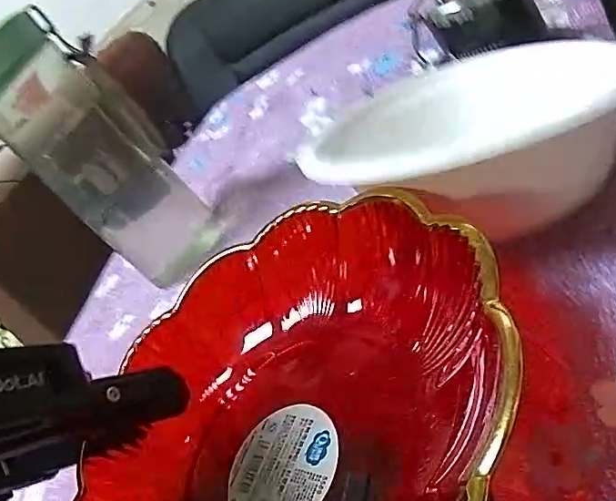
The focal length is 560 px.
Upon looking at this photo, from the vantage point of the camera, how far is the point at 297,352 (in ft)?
0.634

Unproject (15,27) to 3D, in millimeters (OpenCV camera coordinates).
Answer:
(-182, -141, 290)

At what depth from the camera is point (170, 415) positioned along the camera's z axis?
18.9 centimetres

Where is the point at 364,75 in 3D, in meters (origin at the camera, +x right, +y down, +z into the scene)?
(0.039, -0.137, 0.419)

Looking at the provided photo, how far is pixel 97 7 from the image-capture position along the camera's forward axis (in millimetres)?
1741

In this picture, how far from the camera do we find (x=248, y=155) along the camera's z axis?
1.501ft

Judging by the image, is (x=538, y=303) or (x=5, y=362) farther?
(x=538, y=303)

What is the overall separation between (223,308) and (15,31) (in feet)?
0.763

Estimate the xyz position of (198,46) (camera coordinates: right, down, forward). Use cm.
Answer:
(-32.5, -58.5, 150.8)

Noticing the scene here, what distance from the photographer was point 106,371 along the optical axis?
0.355 m

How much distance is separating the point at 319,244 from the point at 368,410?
0.062 meters

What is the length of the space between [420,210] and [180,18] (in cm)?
161.3

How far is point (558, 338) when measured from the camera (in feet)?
0.516

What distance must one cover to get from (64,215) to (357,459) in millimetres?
1355

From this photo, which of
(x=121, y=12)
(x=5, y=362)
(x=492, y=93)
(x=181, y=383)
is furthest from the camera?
(x=121, y=12)

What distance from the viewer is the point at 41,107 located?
31.2 centimetres

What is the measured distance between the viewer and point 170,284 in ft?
1.246

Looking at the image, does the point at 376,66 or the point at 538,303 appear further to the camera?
the point at 376,66

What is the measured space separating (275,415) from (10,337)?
1.785 metres

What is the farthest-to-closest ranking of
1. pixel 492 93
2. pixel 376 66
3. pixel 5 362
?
pixel 376 66
pixel 492 93
pixel 5 362

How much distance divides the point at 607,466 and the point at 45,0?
7.123ft

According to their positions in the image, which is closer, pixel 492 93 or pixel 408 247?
pixel 408 247

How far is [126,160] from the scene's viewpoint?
33.8 cm
